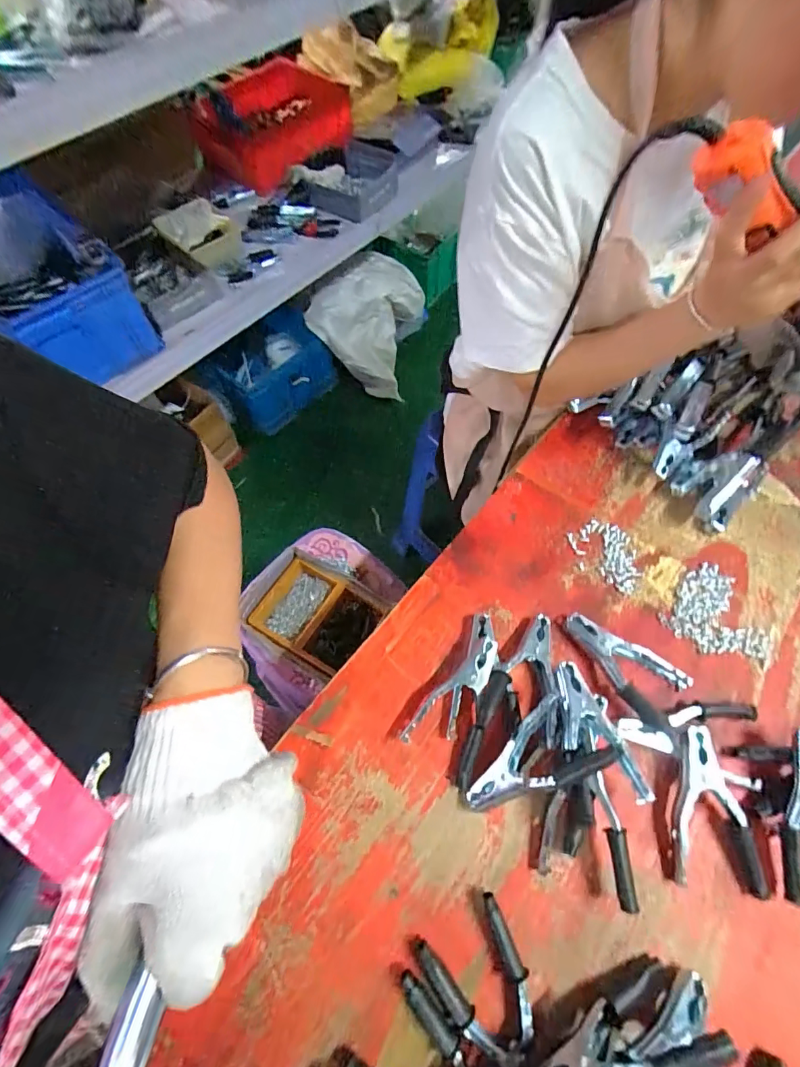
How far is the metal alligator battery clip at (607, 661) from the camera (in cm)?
51.2
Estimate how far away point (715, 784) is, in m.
0.43
